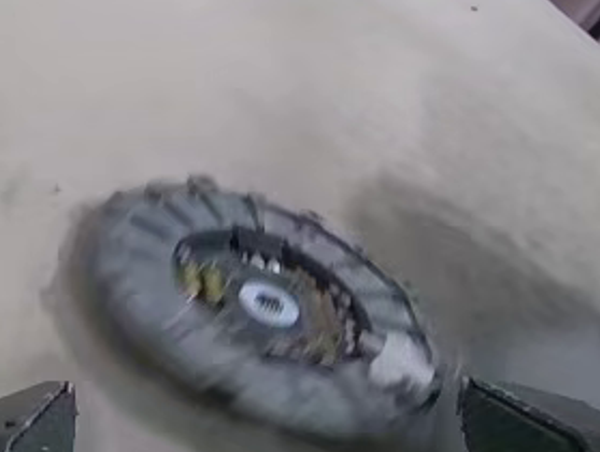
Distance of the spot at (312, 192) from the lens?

I'd say 25.8 centimetres.

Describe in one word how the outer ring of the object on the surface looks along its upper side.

Ridged

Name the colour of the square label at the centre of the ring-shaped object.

It's round and white, not square.

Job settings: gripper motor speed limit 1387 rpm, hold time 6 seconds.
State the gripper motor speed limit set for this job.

The gripper motor speed limit is 1387 rpm.

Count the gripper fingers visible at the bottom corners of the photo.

There are two gripper fingers visible.

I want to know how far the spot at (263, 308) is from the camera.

Maybe 18.3 centimetres.

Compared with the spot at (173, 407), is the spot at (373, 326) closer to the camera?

No

